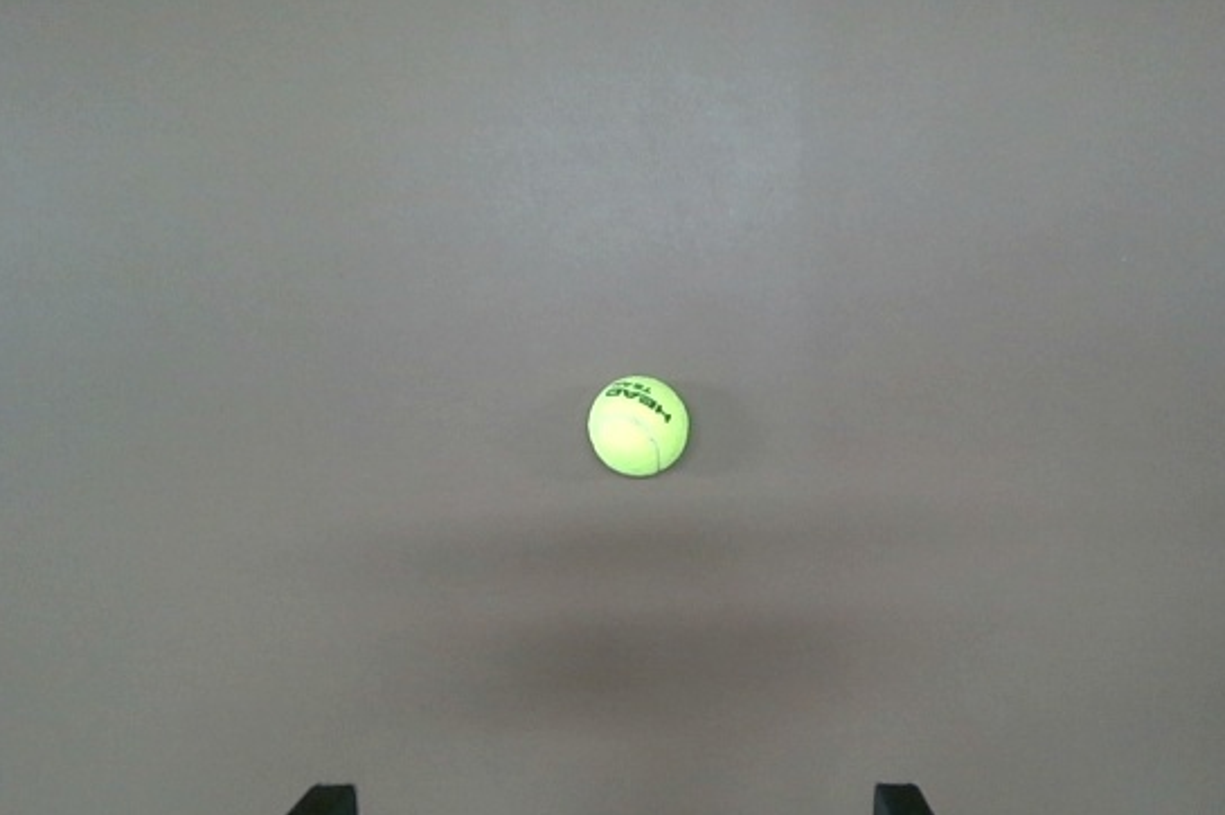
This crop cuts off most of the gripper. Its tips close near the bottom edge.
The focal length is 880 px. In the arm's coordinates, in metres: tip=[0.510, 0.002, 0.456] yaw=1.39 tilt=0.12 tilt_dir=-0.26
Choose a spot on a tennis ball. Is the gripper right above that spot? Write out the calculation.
Tennis ball: at (638, 424)
Where the gripper would land: (663, 436)
Gap right in the image ≈ -0.017 m
Gap up in the image ≈ 0.008 m
Image right, in the arm's axes = (cos(yaw), sin(yaw)) = (cos(1.39), sin(1.39)) = (0.180, 0.984)
Image up, in the arm's axes = (-sin(yaw), cos(yaw)) = (-0.984, 0.180)
Move = gap right × image right + gap up × image up = -0.017 × (0.180, 0.984) + 0.008 × (-0.984, 0.180) = (-0.011, -0.015) m
Goal = tip + move = (0.510, 0.002) + (-0.011, -0.015) = (0.499, -0.013) m
Length of the move = √((-0.011)² + (-0.015)²) = 0.019 m
Lined up (within 0.02 m)? 0.019 < 0.02, so yes
